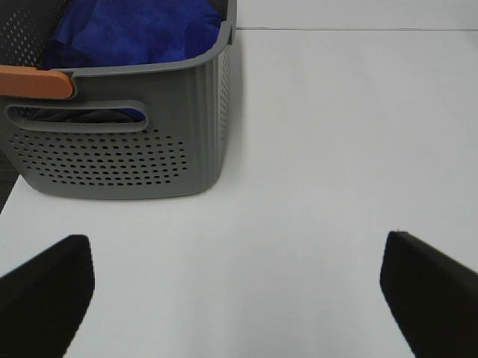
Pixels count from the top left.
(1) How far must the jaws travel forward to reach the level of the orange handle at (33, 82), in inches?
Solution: 7.3 inches ahead.
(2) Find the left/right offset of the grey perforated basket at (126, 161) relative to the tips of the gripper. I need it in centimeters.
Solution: That's 10.7 centimeters to the left.
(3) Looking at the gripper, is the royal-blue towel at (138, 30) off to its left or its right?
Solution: Left.
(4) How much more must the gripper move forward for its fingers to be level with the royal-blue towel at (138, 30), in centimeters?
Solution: Around 42.3 centimeters to go.
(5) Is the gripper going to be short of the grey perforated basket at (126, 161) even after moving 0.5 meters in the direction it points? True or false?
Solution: False
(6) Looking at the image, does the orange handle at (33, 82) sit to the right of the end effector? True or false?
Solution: False
